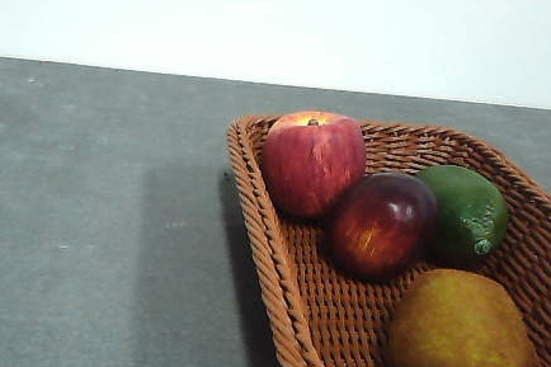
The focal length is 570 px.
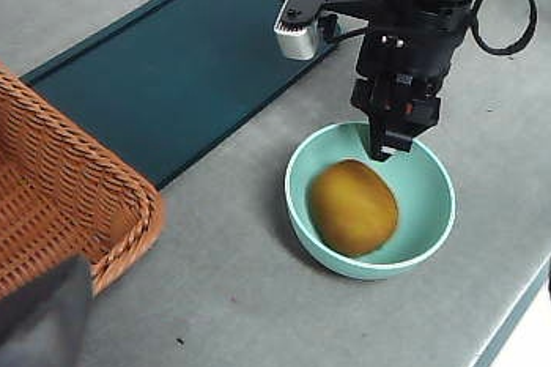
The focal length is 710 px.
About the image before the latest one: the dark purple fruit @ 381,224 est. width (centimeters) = 6.8
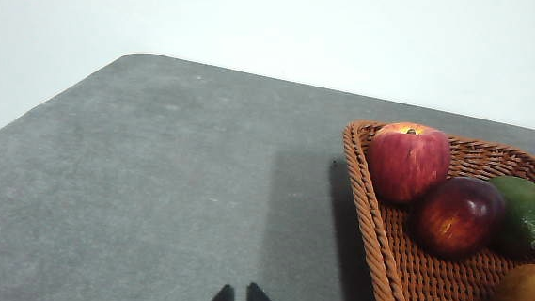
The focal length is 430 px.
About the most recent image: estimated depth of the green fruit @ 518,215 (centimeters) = 33.1
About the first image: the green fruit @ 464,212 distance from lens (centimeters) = 34.7
